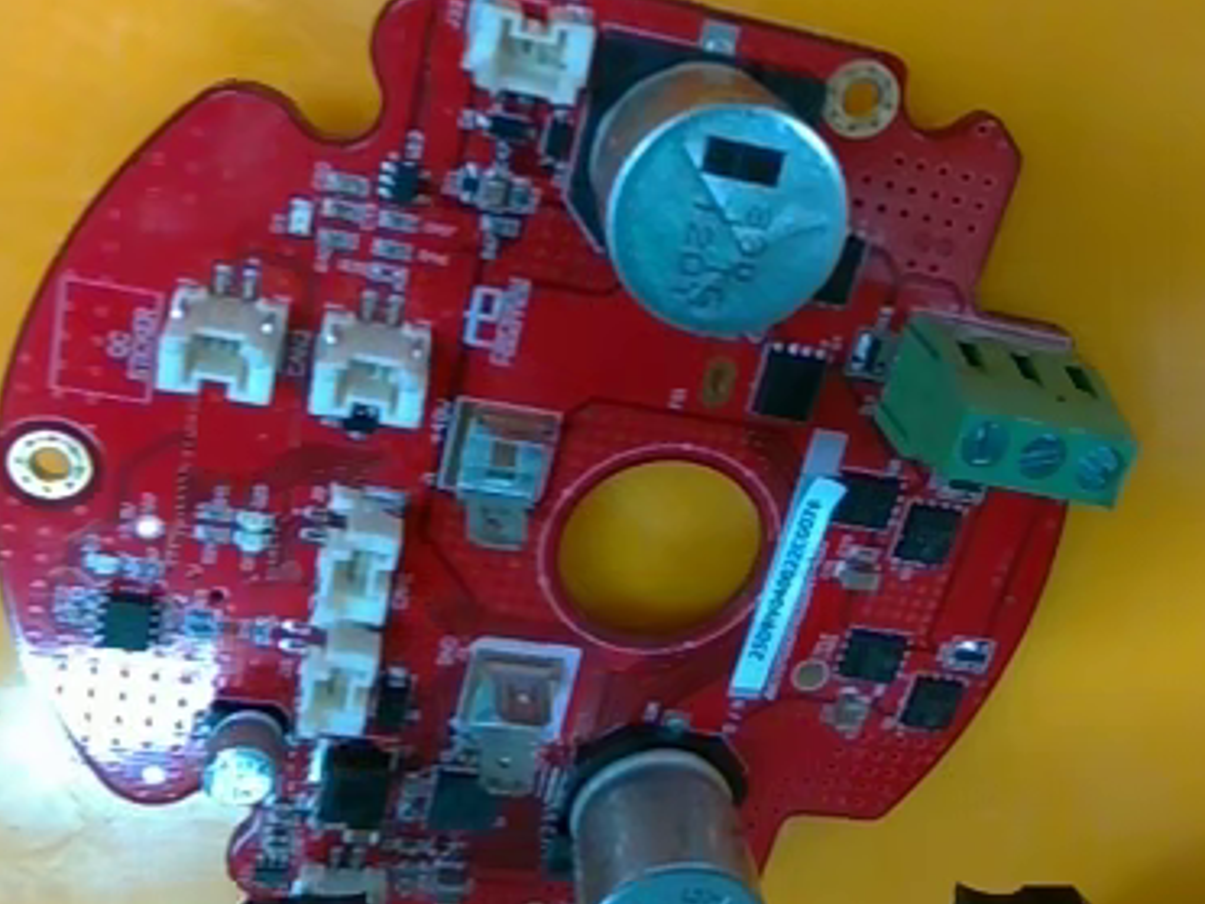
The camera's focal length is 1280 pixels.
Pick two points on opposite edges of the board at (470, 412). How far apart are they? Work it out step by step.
Physical size ≈ 9.2 cm
Edges: (107, 183), (968, 726)
Size in pixels = √((968 - 107)² + (726 - 183)²) = 1018 px
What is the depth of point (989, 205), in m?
0.105
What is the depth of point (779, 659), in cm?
11.8
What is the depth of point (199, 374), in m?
0.093
